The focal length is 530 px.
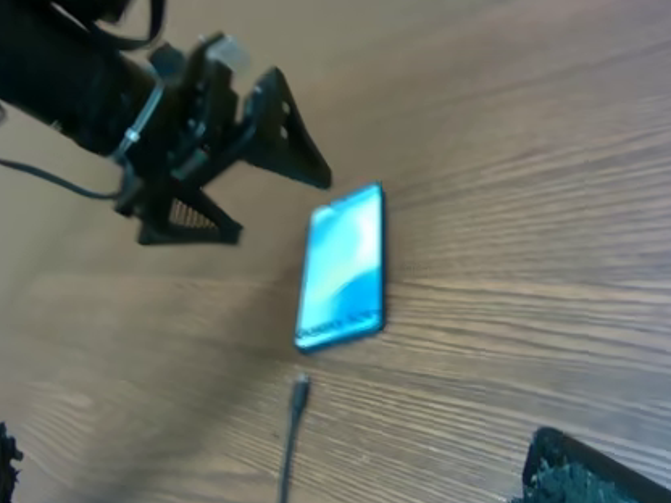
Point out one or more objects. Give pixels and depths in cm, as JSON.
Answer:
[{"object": "phone", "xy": [345, 271], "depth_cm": 42.2}]

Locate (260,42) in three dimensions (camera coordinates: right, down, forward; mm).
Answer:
(-113, -311, 773)

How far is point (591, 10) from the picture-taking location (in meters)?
0.485

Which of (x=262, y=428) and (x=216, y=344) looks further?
(x=216, y=344)

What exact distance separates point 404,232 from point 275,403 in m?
0.168

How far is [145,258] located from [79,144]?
0.423 meters

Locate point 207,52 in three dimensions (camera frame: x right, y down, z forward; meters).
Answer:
(-0.084, -0.130, 0.336)

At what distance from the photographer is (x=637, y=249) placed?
0.312 meters

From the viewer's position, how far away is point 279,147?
0.289 m

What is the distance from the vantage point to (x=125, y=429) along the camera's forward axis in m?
0.462

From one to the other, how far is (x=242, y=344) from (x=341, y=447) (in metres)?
0.153

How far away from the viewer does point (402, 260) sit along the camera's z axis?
40.9cm

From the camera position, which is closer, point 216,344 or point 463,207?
point 463,207

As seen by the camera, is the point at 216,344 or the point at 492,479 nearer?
the point at 492,479

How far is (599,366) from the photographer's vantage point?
28.1 centimetres

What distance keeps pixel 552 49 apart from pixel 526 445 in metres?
0.353

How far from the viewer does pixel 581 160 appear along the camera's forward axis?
1.240 ft

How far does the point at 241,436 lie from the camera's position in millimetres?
381
